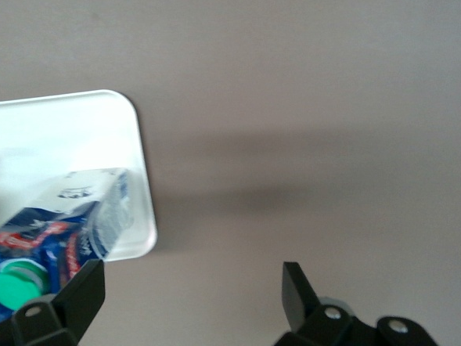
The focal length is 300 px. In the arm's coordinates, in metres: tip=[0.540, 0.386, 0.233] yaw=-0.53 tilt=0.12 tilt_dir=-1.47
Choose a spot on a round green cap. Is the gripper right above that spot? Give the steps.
Round green cap: pixel (20, 282)
Going straight down, the gripper lands at: (192, 167)
Error right in the image: about -0.112 m
Error up in the image: about -0.024 m
Image right, in the arm's axes = (cos(yaw), sin(yaw)) = (cos(-0.53), sin(-0.53)) = (0.863, -0.506)
Image up, in the arm's axes = (-sin(yaw), cos(yaw)) = (0.506, 0.863)
Move = error right * image right + error up * image up = -0.112 * (0.863, -0.506) + (-0.024) * (0.506, 0.863) = (-0.109, 0.036) m
Target = tip + move = (0.540, 0.386) + (-0.109, 0.036) = (0.431, 0.422) m
Length of the move = sqrt((-0.109)^2 + 0.036^2) = 0.115 m
Lined up (within 0.02 m)? 0.115 >= 0.02, so no
